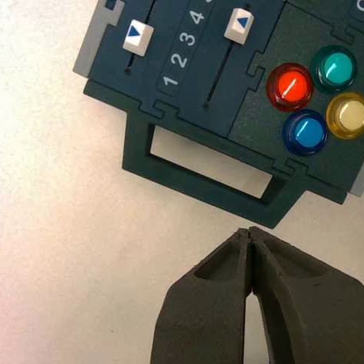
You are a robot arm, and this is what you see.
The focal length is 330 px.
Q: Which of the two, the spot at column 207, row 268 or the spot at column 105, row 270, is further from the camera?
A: The spot at column 105, row 270.
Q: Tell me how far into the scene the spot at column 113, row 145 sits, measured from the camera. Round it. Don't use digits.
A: Thirteen inches.
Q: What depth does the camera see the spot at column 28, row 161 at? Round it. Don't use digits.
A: Thirteen inches.
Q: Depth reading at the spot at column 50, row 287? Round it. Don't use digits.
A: Thirteen inches.
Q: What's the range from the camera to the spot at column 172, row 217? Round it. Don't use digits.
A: Thirteen inches.
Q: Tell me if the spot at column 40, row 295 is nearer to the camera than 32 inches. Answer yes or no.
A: Yes.
